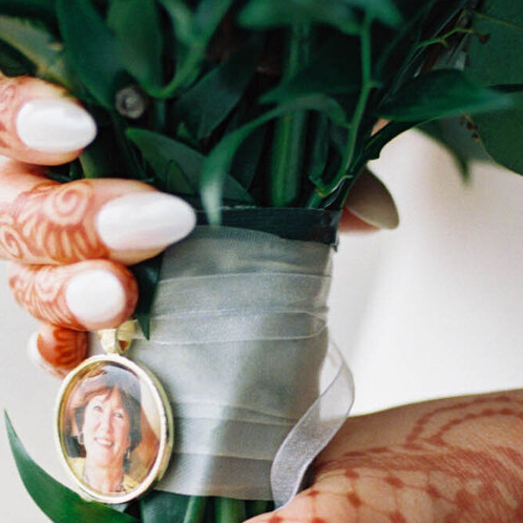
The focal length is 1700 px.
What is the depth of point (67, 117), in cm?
33.1
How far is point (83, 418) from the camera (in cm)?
35.9
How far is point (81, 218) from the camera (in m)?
0.339
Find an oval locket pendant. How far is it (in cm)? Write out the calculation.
Pixel: (113, 425)
Edge pixels: (107, 331), (119, 505)
Size in pixels = √((119 - 107)² + (505 - 331)²) = 174 px
Actual size ≈ 3.6 cm
Depth = focal length · actual size / size in pixels = 1700 · 3.6 / 174 = 35.2 cm
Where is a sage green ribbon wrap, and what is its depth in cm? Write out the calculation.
Pixel: (246, 361)
Edge pixels: (238, 229), (252, 500)
Size in pixels = √((252 - 238)² + (500 - 229)²) = 271 px
Actual size ≈ 5.4 cm
Depth = focal length · actual size / size in pixels = 1700 · 5.4 / 271 = 33.9 cm
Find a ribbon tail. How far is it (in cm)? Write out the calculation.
Pixel: (313, 429)
Edge pixels: (274, 503), (348, 361)
Size in pixels = √((348 - 274)² + (503 - 361)²) = 160 px
Actual size ≈ 3.3 cm
Depth = focal length · actual size / size in pixels = 1700 · 3.3 / 160 = 35.1 cm
